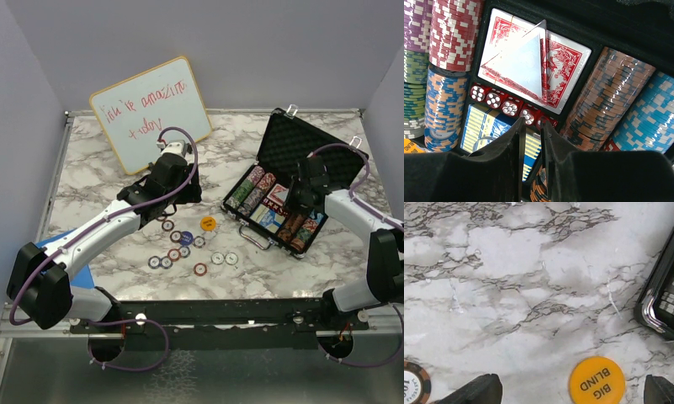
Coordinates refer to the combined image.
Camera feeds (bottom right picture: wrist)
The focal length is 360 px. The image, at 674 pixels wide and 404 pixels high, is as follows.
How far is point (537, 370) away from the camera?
295 mm

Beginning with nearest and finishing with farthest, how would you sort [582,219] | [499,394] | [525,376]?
[499,394] < [525,376] < [582,219]

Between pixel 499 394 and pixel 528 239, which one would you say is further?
pixel 528 239

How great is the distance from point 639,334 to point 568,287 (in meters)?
0.075

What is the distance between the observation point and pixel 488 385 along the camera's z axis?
0.433 ft

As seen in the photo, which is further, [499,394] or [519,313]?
[519,313]

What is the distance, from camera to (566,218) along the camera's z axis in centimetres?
31.2

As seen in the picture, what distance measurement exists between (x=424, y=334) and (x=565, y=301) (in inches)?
4.45

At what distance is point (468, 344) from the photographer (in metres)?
0.290

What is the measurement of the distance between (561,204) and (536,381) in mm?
150

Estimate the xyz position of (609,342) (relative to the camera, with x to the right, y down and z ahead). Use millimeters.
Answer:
(61, 35, 306)

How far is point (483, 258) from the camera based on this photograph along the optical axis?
11.76 inches

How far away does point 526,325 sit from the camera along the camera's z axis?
0.976ft

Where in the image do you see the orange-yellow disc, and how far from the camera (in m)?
(596, 384), 0.297 m

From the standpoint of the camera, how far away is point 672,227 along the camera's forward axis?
0.325 meters

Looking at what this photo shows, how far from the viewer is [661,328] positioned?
0.278m

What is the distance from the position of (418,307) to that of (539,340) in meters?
0.095

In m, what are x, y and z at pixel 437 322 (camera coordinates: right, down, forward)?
(-0.077, 0.016, 0.289)
